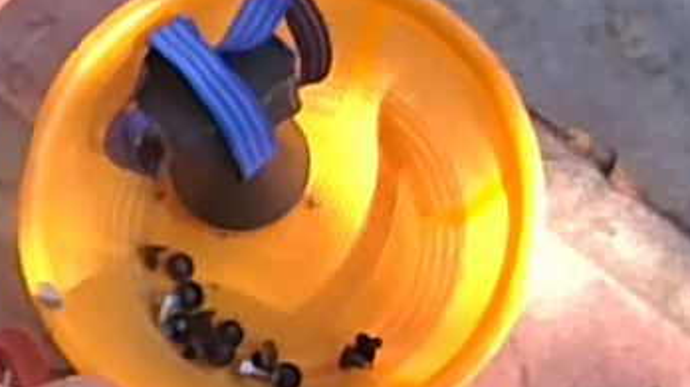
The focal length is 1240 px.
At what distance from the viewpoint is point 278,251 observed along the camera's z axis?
720 millimetres

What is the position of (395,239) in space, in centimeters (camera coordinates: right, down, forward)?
(2.9, 2.7, 72.8)

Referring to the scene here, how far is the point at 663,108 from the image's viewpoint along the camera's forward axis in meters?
0.792

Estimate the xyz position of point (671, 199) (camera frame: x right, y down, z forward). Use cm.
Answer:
(20.1, 0.4, 78.1)

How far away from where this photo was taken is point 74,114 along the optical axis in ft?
2.175

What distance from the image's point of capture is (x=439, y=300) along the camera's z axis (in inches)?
27.93

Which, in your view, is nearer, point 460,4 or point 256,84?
point 256,84

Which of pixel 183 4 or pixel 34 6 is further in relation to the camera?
pixel 34 6

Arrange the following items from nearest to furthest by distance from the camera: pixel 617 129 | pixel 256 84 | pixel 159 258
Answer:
pixel 256 84 < pixel 159 258 < pixel 617 129

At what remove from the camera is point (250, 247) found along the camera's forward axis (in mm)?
721

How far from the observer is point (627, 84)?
2.611ft

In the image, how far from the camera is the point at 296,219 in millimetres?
726

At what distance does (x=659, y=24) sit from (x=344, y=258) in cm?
25.9

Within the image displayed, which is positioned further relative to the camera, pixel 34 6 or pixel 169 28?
pixel 34 6

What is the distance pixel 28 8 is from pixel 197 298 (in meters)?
0.226

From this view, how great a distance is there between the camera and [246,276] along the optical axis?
71.6cm

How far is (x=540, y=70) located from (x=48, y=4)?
1.033 ft

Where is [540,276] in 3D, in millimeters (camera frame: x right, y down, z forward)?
(114, 49, 739)

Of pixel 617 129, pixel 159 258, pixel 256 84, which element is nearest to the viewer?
pixel 256 84

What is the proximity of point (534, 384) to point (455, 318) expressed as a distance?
0.062m

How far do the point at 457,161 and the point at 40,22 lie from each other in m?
0.275

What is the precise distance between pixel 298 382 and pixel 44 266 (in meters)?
0.157

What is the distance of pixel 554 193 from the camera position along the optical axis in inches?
29.85
